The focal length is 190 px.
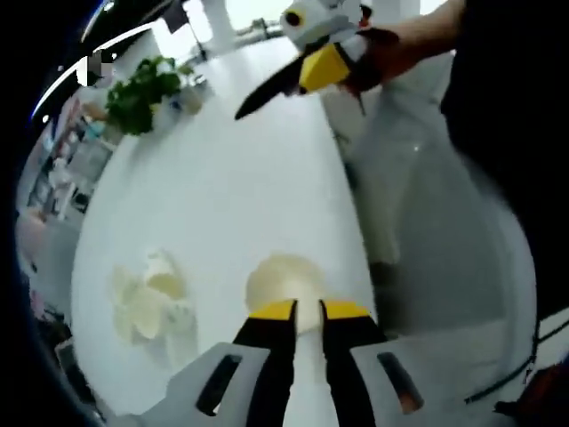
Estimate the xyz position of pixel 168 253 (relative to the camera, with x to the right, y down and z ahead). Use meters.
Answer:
(-0.252, 0.064, 0.283)

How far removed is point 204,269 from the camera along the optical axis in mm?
262

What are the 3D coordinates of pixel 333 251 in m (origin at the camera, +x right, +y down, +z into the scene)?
(0.040, 0.044, 0.250)

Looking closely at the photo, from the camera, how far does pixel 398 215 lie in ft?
0.752

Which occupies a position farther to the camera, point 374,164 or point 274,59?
point 274,59

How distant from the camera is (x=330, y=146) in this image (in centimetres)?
33.6

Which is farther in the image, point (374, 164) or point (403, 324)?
point (374, 164)

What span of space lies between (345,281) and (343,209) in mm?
104

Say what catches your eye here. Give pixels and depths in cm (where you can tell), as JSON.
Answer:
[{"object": "green potted plant", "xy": [142, 89]}, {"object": "cream paper cup", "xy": [284, 278]}, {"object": "white table", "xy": [231, 197], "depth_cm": 31.4}]

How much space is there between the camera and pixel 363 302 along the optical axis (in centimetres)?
21.6

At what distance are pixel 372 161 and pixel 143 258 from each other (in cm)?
47.4

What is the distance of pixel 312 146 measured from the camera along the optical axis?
0.341 m

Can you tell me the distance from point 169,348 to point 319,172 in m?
0.406

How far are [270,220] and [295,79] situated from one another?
7.89 inches

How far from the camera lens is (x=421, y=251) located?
0.197m

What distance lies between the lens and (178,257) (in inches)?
10.89

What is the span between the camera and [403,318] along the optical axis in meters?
0.189

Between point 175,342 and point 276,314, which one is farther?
point 175,342
